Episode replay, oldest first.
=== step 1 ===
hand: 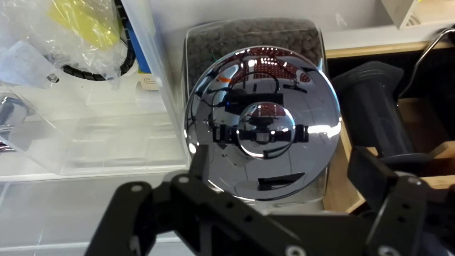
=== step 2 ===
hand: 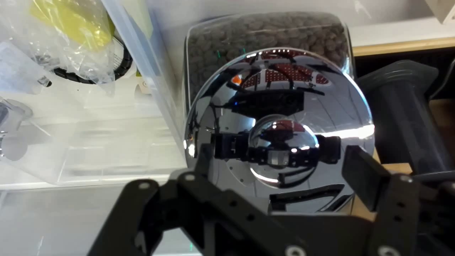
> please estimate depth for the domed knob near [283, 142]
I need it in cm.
~16.6 centimeters
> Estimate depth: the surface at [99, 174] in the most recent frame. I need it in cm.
~38.2 centimeters
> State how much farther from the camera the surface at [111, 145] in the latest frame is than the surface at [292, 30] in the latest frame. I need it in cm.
~20.6 centimeters
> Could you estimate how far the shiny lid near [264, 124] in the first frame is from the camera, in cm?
~20.4 centimeters
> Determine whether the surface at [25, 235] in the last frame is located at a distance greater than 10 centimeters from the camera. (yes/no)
yes
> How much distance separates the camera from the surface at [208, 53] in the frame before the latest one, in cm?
~23.7 centimeters
